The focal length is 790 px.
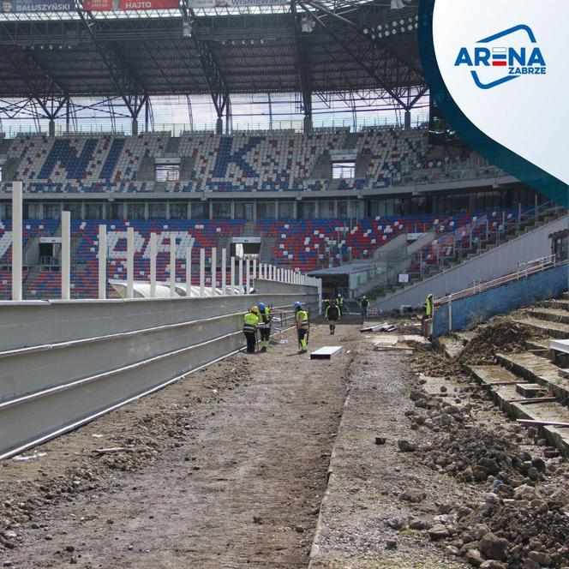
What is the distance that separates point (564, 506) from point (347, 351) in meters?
18.5

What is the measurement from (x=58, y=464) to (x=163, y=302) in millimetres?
6469

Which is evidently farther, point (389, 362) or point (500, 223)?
point (500, 223)

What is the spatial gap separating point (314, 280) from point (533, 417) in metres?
40.2

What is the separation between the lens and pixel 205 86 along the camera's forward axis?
62.7m

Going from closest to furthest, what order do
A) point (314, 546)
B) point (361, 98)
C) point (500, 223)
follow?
point (314, 546)
point (500, 223)
point (361, 98)

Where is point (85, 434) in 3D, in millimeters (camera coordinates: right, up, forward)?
(-2348, -1762, 9352)

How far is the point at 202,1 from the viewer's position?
49531mm

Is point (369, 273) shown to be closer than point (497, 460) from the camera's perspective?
No

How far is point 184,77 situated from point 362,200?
16.7m

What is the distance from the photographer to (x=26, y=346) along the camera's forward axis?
815 centimetres

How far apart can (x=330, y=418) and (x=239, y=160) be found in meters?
54.3

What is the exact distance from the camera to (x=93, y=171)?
63625 millimetres

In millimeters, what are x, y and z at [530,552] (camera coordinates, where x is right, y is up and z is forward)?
(1437, -1562, 4629)

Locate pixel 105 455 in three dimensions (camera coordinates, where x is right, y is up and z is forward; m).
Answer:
(-1.83, -1.75, 8.12)

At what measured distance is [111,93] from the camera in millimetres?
64375

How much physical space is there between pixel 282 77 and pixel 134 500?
57427 millimetres

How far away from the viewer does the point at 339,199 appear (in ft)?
197

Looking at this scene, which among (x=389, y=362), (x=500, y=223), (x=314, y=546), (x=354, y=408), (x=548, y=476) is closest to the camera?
(x=314, y=546)

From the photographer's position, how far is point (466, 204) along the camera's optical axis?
55031 millimetres

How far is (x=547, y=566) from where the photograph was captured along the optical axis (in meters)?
4.58

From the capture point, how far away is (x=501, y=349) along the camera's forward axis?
16328 mm

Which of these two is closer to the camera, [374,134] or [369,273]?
[369,273]
